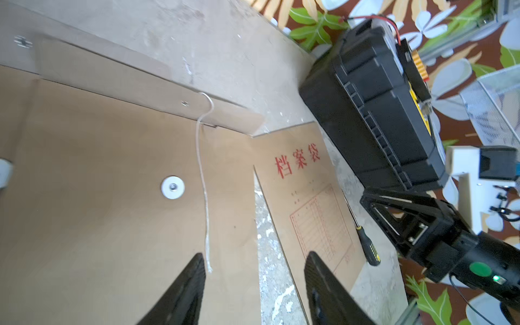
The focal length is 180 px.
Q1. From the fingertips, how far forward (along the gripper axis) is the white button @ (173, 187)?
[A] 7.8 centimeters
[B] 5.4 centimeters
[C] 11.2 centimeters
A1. C

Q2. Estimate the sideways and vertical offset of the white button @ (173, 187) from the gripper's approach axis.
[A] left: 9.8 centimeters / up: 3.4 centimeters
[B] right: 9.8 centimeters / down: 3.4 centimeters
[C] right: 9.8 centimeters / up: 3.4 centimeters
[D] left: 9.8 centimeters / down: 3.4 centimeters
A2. D

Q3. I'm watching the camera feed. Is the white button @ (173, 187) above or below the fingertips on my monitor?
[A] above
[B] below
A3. A

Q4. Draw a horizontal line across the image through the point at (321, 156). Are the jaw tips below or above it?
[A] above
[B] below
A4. B

